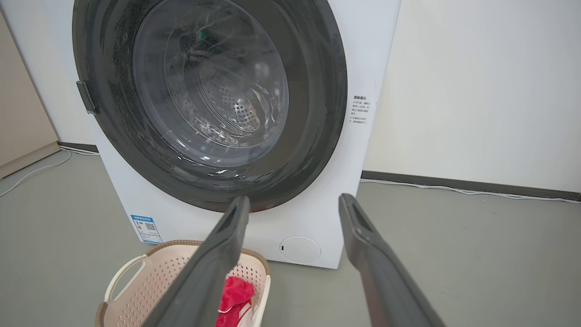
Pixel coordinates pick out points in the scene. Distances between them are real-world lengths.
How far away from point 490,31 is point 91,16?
3.537 ft

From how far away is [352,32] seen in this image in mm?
341

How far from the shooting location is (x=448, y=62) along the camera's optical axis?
2.551 ft

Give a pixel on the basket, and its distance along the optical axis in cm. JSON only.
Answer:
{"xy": [150, 272], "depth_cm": 51.8}

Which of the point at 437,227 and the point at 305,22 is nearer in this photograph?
the point at 305,22

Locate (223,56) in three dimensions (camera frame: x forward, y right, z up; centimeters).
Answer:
(41.1, -12.4, 19.8)

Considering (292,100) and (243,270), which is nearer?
(292,100)

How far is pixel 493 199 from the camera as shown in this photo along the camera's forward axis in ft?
3.089

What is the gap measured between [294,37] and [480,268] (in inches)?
32.95

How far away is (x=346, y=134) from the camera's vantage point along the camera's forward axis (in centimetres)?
42.5

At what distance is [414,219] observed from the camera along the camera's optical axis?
33.10 inches

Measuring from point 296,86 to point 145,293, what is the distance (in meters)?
0.567

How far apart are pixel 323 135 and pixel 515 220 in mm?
975

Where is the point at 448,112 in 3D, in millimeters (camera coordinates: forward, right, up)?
(873, 629, 204)

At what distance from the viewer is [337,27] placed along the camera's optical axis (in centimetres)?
30.5

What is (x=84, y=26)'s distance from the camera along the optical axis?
36.2 centimetres

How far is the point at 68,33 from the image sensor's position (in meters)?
0.385

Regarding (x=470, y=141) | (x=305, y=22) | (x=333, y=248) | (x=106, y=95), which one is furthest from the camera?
(x=470, y=141)
